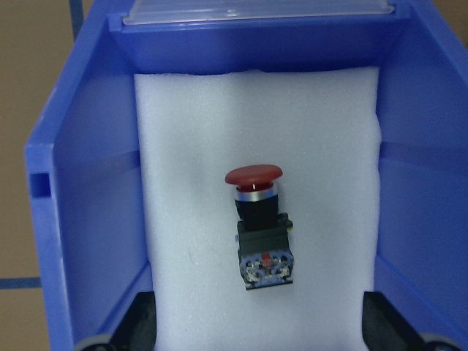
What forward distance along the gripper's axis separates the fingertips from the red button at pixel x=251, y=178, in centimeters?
5.6
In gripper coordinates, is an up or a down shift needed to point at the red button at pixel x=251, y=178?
up
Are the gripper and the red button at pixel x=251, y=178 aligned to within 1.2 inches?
No
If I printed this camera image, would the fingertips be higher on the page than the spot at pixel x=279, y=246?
No
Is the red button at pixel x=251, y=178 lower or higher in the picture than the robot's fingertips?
Higher
